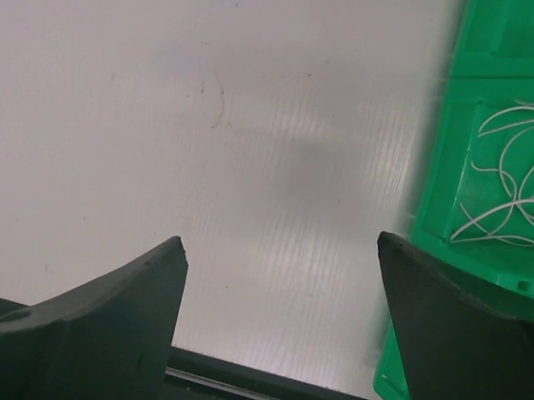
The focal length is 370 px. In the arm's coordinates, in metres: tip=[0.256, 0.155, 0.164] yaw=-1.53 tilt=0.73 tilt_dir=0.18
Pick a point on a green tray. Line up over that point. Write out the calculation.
Green tray: pixel (501, 31)
Spot straight below the gripper: (308, 191)
Error right in the image ≈ 0.121 m
Error up in the image ≈ 0.105 m
Image right, in the arm's axes = (cos(yaw), sin(yaw)) = (cos(-1.53), sin(-1.53)) = (0.041, -0.999)
Image up, in the arm's axes = (-sin(yaw), cos(yaw)) = (0.999, 0.041)
Move = error right × image right + error up × image up = 0.121 × (0.041, -0.999) + 0.105 × (0.999, 0.041) = (0.110, -0.117) m
Target = tip + move = (0.256, 0.155) + (0.110, -0.117) = (0.366, 0.038) m
Length of the move = √(0.110² + (-0.117)²) = 0.161 m
Lined up before moving (within 0.02 m)? 0.161 ≥ 0.02, so no
